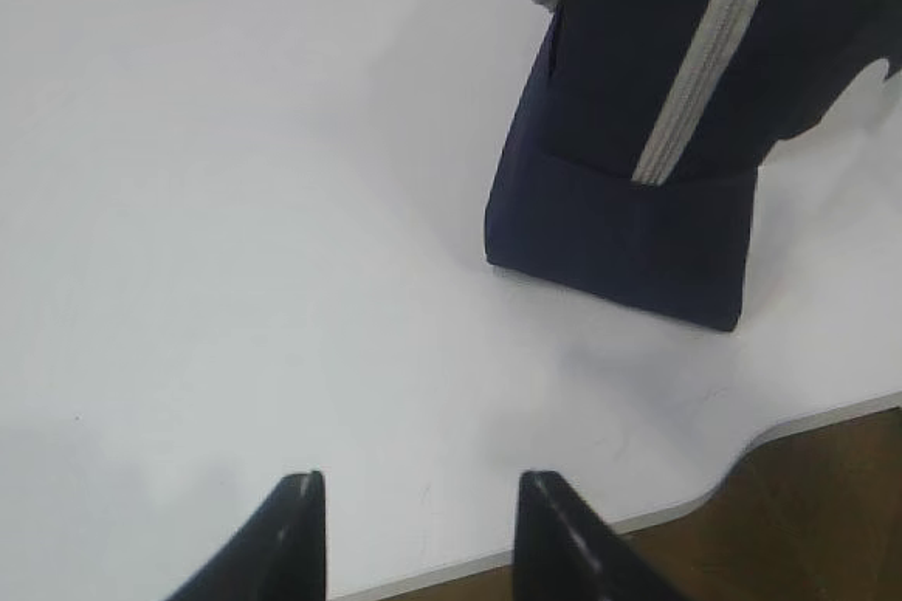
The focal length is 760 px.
### From the hand camera, give the lunch bag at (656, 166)'s vertical offset from the gripper centerline. Give it in cm. No need to be exact. Answer in JSON. Count down as positive.
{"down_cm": -2}

### What forward advance puts the fingertips level with the lunch bag? Give it in cm. No need to be exact. Answer in JSON.
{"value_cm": 23}

